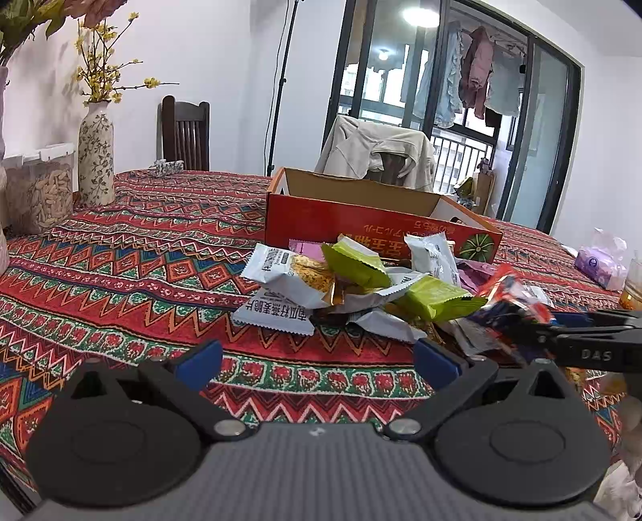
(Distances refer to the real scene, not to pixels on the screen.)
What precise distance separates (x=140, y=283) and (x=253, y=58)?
1985 mm

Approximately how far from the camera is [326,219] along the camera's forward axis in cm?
34.8

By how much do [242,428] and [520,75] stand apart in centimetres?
374.1

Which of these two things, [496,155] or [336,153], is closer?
[336,153]

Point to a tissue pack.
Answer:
(601, 264)

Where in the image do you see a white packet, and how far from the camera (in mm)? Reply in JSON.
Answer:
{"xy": [288, 273], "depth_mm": 205}

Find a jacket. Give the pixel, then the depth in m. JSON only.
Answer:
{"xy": [378, 156], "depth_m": 1.278}

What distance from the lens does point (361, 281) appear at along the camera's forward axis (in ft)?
0.711

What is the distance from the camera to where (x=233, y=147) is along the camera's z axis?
1.762 metres

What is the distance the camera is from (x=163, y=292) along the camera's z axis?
247 millimetres

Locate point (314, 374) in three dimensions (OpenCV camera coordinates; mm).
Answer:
(-3, 72, 193)

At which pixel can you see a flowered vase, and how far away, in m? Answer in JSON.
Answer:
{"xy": [95, 156], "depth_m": 0.382}

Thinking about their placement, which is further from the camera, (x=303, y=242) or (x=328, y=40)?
(x=328, y=40)

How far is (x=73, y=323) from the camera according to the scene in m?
0.182

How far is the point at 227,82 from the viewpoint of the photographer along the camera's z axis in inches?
53.11

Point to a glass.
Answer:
(633, 284)

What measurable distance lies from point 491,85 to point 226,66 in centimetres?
267.7

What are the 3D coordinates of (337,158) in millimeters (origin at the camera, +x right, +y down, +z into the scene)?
(86, -481, 1277)

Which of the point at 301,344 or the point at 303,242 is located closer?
the point at 301,344

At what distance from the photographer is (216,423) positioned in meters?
0.060

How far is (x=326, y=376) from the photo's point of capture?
194 millimetres

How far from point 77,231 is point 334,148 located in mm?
1135

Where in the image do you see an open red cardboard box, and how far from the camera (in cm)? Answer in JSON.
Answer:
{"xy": [380, 225], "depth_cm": 35.3}
